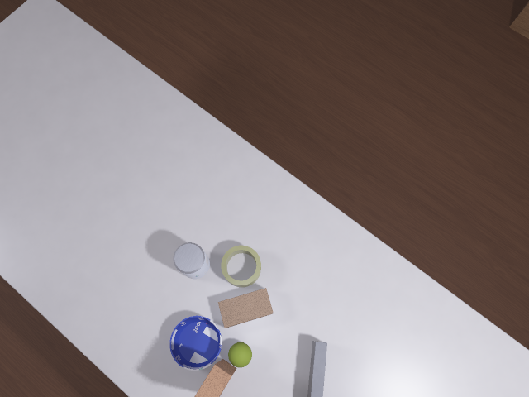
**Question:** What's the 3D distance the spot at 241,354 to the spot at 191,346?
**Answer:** approximately 136 mm

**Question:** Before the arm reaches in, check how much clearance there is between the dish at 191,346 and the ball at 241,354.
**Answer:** approximately 19 mm

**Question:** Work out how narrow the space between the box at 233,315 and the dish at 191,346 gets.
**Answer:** approximately 13 mm

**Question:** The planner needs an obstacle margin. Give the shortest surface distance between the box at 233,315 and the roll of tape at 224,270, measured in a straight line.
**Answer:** approximately 20 mm

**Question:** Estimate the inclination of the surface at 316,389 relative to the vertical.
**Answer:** approximately 90 deg

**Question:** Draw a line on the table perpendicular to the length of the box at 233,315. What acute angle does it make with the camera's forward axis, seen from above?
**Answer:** approximately 16 deg

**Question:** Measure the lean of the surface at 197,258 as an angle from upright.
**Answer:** approximately 89 deg

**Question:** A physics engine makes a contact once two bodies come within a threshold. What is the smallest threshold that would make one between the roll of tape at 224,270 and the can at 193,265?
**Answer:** approximately 33 mm

